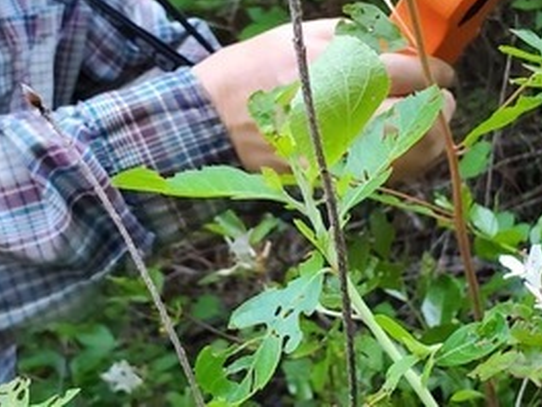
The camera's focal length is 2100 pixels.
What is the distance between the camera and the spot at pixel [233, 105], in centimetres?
The camera is 137.7 centimetres from the spot at pixel [233, 105].

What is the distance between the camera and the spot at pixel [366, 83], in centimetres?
The camera is 88.7 centimetres from the spot at pixel [366, 83].

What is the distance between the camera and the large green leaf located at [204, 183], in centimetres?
The camera is 94.6 centimetres from the large green leaf located at [204, 183].

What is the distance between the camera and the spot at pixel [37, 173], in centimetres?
The camera is 135.8 centimetres from the spot at pixel [37, 173].

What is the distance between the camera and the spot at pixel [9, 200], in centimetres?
The camera is 135.5 centimetres from the spot at pixel [9, 200].

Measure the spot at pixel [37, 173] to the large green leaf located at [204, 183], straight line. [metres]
Approximately 0.433 metres.

